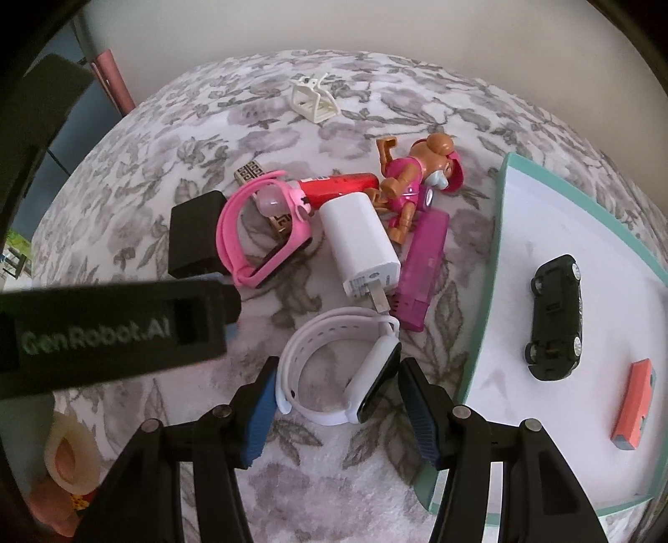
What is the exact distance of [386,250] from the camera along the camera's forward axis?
107 mm

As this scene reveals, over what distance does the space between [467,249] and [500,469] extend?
0.134 metres

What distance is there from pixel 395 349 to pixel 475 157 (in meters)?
0.185

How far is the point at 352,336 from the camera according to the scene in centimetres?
12.9

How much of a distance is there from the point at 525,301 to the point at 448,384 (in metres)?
0.071

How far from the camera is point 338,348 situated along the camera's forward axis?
0.432 ft

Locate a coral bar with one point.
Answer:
[635,414]

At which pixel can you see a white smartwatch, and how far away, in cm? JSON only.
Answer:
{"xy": [374, 376], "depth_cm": 9.4}

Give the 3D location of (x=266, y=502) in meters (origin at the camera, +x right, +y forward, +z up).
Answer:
(-0.039, 0.101, -0.113)

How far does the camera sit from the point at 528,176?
143 millimetres

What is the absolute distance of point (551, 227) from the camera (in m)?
0.144

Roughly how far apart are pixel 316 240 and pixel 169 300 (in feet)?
0.385

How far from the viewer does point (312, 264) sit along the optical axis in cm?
15.0

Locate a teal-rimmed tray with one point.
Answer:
(499, 251)

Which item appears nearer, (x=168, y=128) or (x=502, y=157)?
(x=502, y=157)

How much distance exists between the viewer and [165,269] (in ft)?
0.527

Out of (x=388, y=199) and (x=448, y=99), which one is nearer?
(x=388, y=199)

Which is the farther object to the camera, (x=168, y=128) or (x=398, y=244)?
(x=168, y=128)

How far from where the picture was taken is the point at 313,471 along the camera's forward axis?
108 mm

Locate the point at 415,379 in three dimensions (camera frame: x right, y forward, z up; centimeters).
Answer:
(3.0, 9.4, -3.3)

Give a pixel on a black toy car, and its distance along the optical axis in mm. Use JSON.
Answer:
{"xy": [555, 318], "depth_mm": 102}
